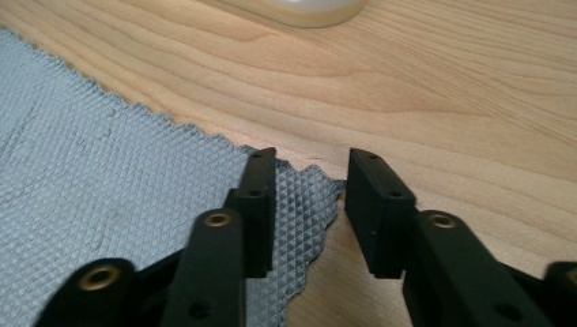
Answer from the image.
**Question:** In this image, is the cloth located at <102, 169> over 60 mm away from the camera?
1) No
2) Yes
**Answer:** 2

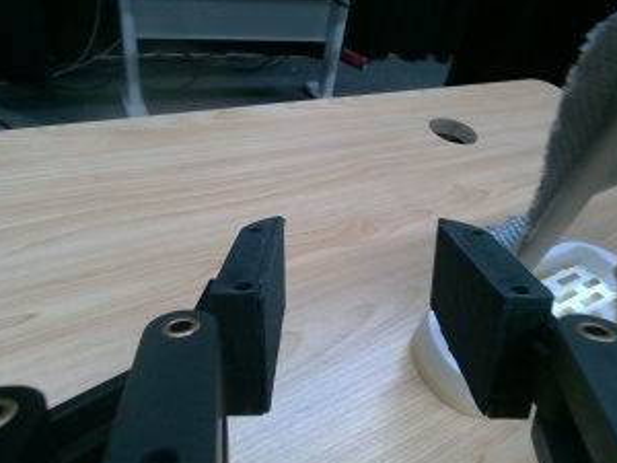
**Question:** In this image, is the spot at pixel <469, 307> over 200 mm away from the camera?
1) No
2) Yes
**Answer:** 1

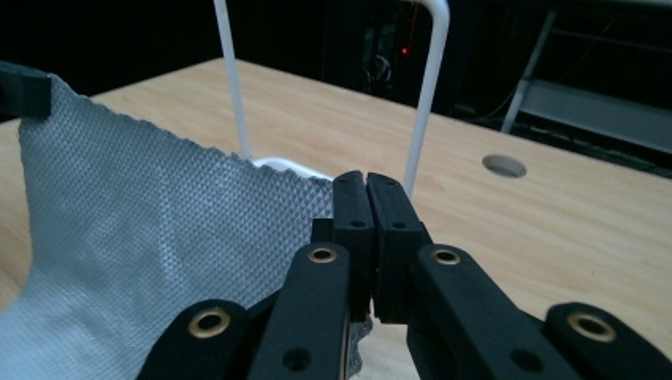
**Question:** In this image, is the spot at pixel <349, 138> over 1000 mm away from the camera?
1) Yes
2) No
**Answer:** 2

